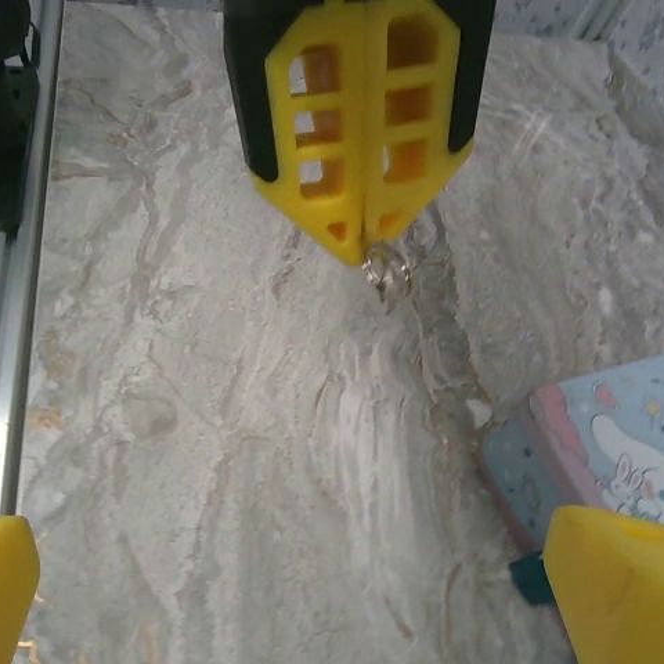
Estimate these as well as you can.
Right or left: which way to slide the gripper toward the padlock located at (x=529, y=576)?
Right

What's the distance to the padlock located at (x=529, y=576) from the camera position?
29.9 centimetres

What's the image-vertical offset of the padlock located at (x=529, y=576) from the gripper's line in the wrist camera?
Down 17.9 centimetres

